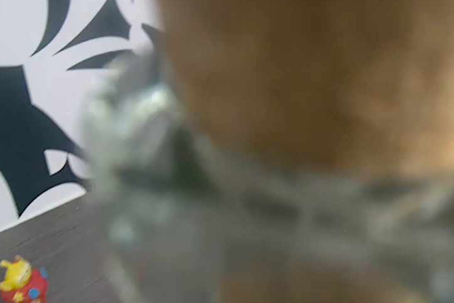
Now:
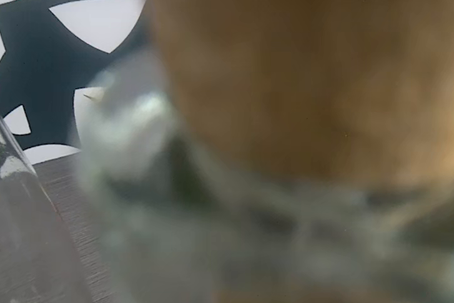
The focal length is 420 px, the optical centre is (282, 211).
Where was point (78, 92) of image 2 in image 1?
out of view
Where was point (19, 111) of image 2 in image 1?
out of view
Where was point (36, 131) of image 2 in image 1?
out of view
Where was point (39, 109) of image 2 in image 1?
out of view
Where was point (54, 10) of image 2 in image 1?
out of view
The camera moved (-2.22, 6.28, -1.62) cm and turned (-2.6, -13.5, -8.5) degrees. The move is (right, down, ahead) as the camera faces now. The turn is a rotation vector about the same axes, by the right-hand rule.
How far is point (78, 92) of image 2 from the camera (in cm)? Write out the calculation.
In image 1: out of view, so can't triangulate
Depth ~ 55.4 cm
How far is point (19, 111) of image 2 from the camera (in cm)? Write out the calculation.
In image 1: out of view, so can't triangulate
Depth ~ 52.2 cm
